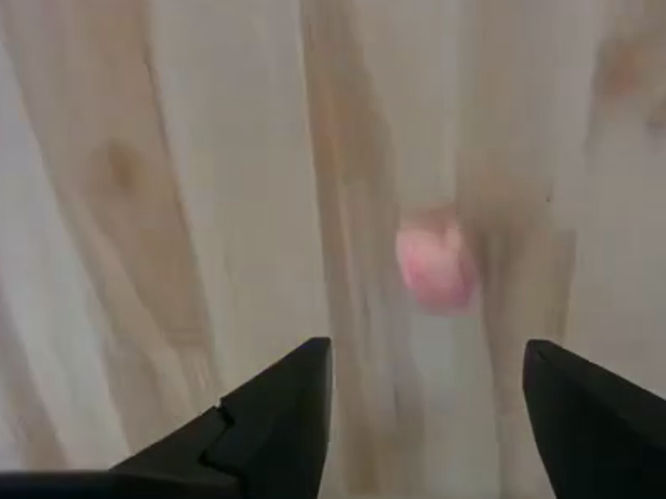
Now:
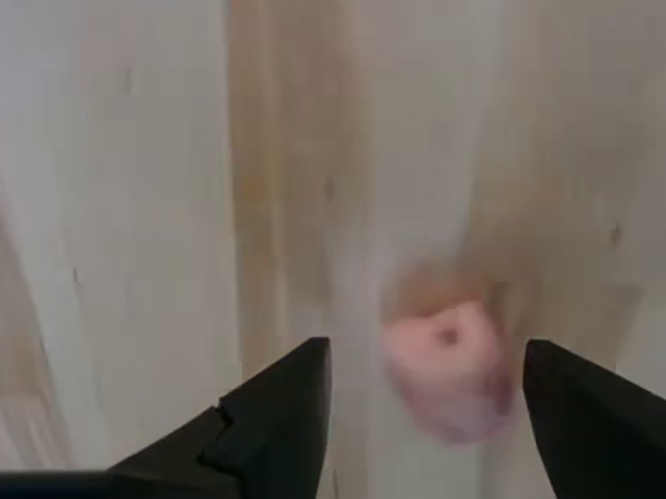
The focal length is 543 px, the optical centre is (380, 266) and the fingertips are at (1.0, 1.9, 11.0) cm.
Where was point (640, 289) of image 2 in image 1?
[574, 231]
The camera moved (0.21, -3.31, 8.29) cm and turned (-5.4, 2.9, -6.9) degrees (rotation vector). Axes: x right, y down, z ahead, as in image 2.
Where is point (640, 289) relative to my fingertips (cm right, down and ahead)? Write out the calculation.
Match in image 1: (574, 231)
Lens distortion: small
Corrected for the turn = (574, 231) rotated by (5.4, -2.9, 6.9) degrees = (551, 202)
Shift in x = 551 - 640 = -89 px
Pixels from centre = 551 - 380 = 171 px
Depth = (focal length · move right - pixels from centre · move ahead) / shift = (543 · 0.21 - 171 · 8.29) / (-89) = (114.03 - 1417.59) / (-89) = -1303.56 / (-89) = 14.6 cm
Right of the camera = (x - centre x) · depth / focal length = (640 - 380) · 14.6 / 543 = 7.0 cm
Down from the camera = (y - centre y) · depth / focal length = (289 - 266) · 14.6 / 543 = 0.6 cm
From the fingertips = (right, down, depth) - fingertips = (7.0, 0.6, 14.6) - (1.0, 1.9, 11.0) = (6.0, -1.3, 3.6) cm
Would the fingertips close on that exact spot? no
